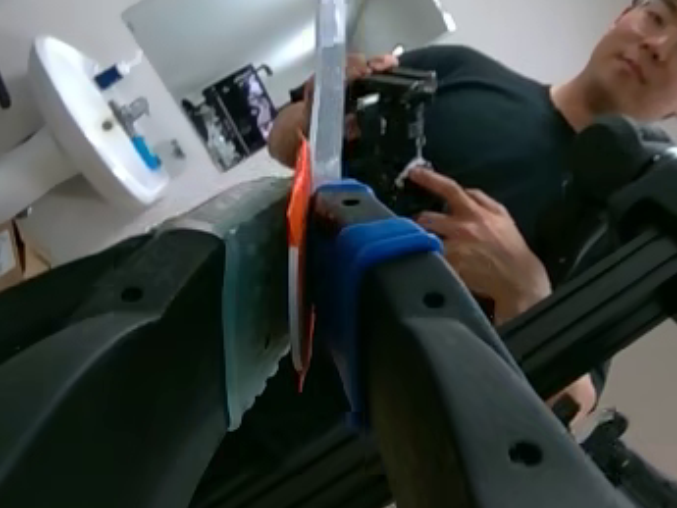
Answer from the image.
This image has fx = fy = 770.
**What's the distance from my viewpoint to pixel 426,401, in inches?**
3.1 in

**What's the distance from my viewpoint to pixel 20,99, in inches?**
93.0 in

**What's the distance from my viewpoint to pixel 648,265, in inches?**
27.8 in

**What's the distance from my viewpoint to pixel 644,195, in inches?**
28.8 in

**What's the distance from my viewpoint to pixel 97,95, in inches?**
90.0 in

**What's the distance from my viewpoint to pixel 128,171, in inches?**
86.0 in

